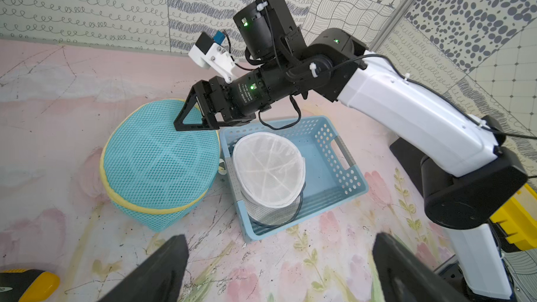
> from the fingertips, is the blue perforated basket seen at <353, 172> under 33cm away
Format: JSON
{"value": false}
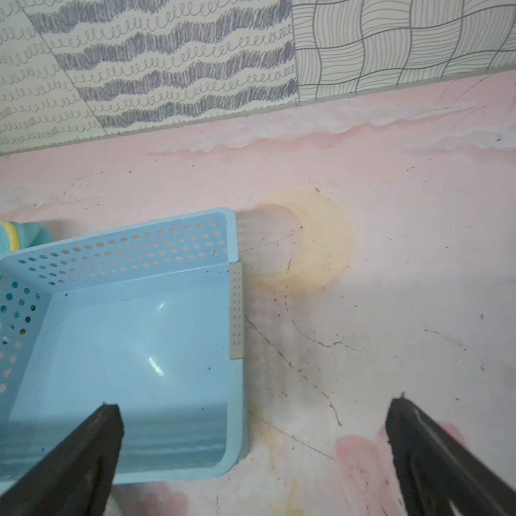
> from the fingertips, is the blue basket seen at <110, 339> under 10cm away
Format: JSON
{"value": false}
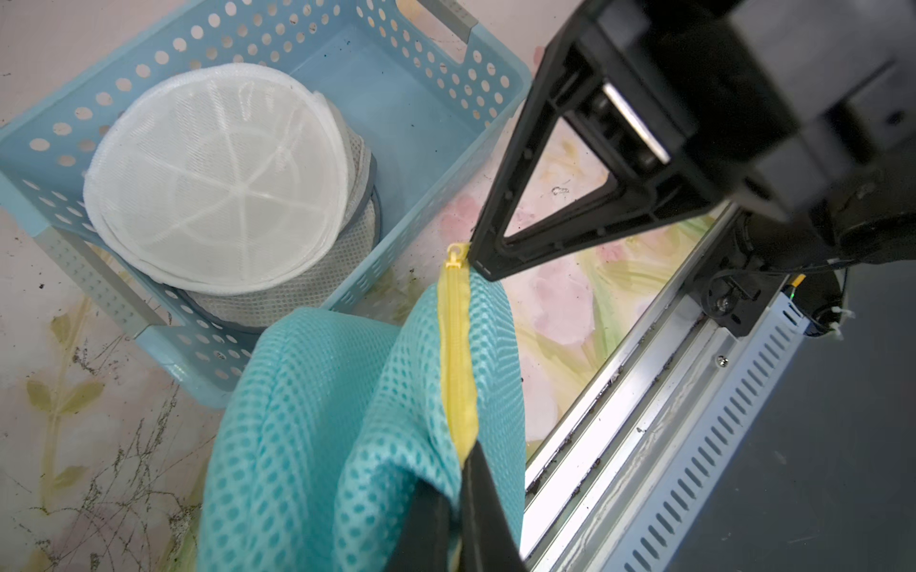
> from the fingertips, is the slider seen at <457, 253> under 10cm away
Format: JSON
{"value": true}
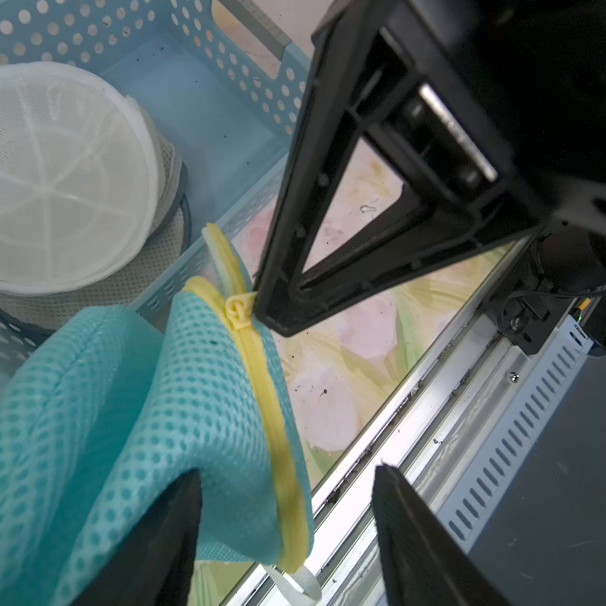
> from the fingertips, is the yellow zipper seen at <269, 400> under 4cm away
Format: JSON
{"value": true}
